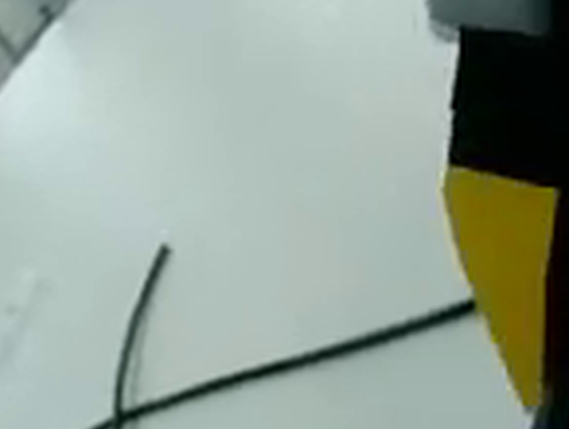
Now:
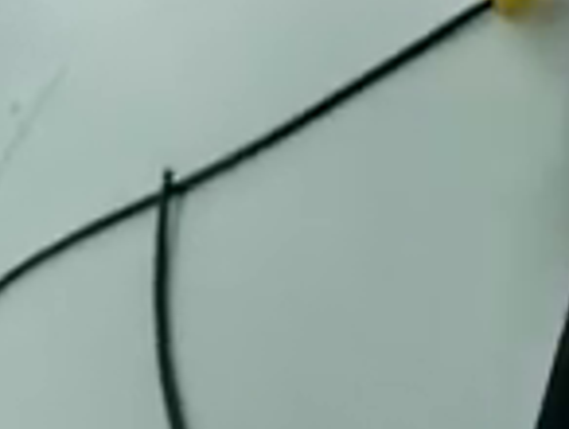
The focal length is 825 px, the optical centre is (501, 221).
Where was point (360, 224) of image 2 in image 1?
[347, 420]
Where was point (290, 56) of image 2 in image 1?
[269, 256]
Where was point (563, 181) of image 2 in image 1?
hidden
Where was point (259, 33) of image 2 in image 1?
[238, 233]
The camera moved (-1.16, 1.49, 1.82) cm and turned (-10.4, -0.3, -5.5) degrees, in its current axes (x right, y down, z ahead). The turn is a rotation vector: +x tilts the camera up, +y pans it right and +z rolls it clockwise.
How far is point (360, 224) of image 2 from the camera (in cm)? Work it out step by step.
In image 1: (347, 420)
Lens distortion: too large to triangulate
Depth by eye ≈ 35.2 cm
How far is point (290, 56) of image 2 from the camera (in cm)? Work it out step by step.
In image 1: (269, 256)
Lens distortion: too large to triangulate
Depth by eye ≈ 44.8 cm
